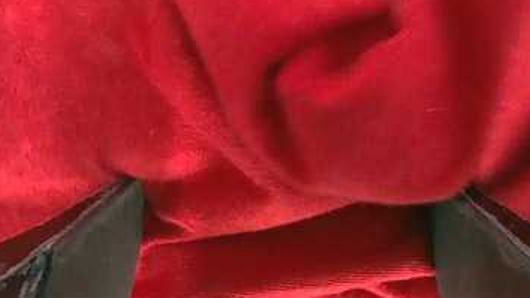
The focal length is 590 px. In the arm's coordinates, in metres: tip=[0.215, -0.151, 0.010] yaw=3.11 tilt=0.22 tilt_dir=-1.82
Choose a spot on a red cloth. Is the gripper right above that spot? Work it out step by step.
Red cloth: pixel (29, 33)
Spot straight below the gripper: (281, 187)
Error right in the picture ≈ -0.051 m
Error up in the picture ≈ 0.046 m
Picture right, in the arm's axes = (cos(yaw), sin(yaw)) = (cos(3.11), sin(3.11)) = (-1.000, 0.032)
Picture up, in the arm's axes = (-sin(yaw), cos(yaw)) = (-0.032, -1.000)
Move = error right × picture right + error up × picture up = -0.051 × (-1.000, 0.032) + 0.046 × (-0.032, -1.000) = (0.050, -0.048) m
New position = tip + move = (0.215, -0.151) + (0.050, -0.048) = (0.265, -0.199) m
Length of the move = √(0.050² + (-0.048)²) = 0.069 m
Lined up (within 0.02 m)? 0.069 ≥ 0.02, so no
